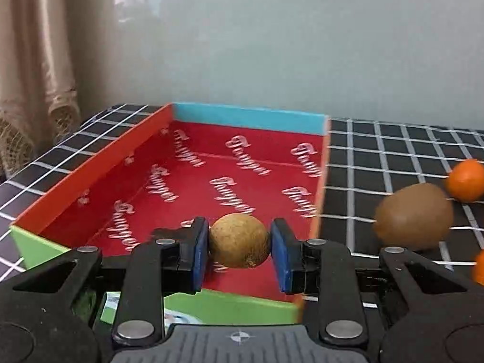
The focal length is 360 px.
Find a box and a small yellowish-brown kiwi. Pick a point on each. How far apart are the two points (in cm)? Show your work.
Box: pixel (194, 159), depth ≈ 38.8 cm
Small yellowish-brown kiwi: pixel (239, 239), depth ≈ 13.1 cm
Offset across the image ≈ 5.3 cm
Depth offset = 38.8 − 13.1 = 25.7 cm
Total distance = √(offset across the image² + depth offset²) = √(5.3² + 25.7²) = 26.2 cm
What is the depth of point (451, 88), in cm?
48.2
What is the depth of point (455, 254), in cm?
23.5
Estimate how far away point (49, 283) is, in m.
0.078
